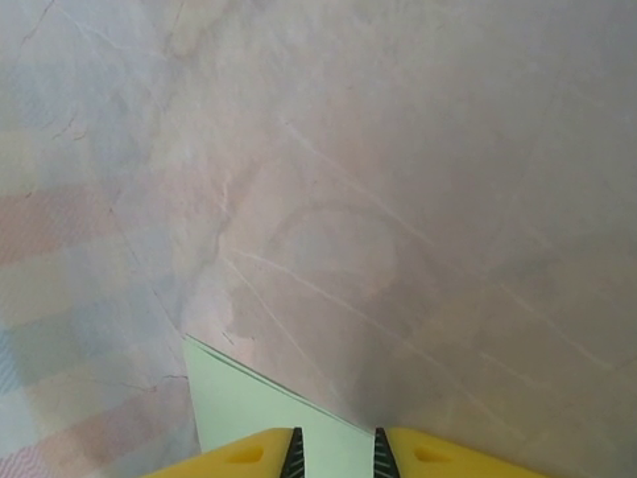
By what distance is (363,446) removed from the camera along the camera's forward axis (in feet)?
0.320

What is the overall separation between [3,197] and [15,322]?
0.298ft

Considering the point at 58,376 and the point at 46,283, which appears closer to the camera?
the point at 46,283

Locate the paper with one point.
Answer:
[232,395]

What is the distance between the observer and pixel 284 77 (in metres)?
0.088

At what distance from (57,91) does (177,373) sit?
0.308 ft

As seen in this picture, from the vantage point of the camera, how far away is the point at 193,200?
12.0 centimetres

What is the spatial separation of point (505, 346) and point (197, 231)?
0.077 meters

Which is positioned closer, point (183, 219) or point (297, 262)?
point (297, 262)

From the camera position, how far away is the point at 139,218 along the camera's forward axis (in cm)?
14.3

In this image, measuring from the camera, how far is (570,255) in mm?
61

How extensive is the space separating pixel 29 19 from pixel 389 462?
0.545ft

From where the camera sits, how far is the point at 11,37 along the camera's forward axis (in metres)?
0.179

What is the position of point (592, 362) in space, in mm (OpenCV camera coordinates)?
(34, 15, 62)

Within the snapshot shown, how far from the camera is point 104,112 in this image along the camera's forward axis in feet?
0.464

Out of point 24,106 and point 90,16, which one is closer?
point 90,16

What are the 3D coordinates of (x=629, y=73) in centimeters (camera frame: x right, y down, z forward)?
(3.2, -1.7, 5.2)

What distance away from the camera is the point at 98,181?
0.514 feet
